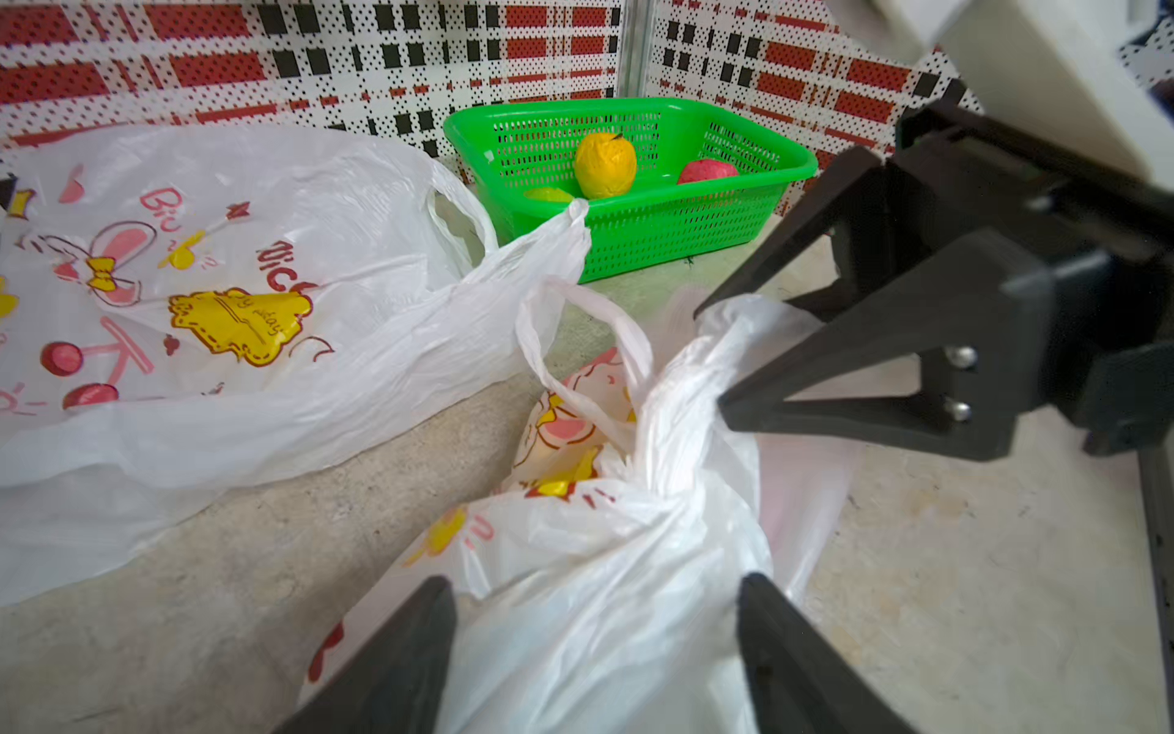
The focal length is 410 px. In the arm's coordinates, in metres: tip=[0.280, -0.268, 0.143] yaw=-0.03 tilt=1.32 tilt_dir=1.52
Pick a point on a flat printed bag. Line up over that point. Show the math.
Flat printed bag: at (254, 192)
Going straight down, the gripper lands at: (589, 611)
Offset right in the image ≈ -0.255 m
Offset up in the image ≈ 0.274 m
Image right, in the arm's axes = (cos(yaw), sin(yaw)) = (cos(-0.03), sin(-0.03)) = (1.000, -0.030)
Image up, in the arm's axes = (-sin(yaw), cos(yaw)) = (0.030, 1.000)
Move = offset right · image right + offset up · image up = -0.255 · (1.000, -0.030) + 0.274 · (0.030, 1.000) = (-0.247, 0.282) m
Target = tip + move = (0.280, -0.268) + (-0.247, 0.282) = (0.033, 0.014) m
Length of the move = √((-0.247)² + 0.282²) = 0.375 m
Lined up before the move (within 0.02 m)? 0.375 ≥ 0.02, so no
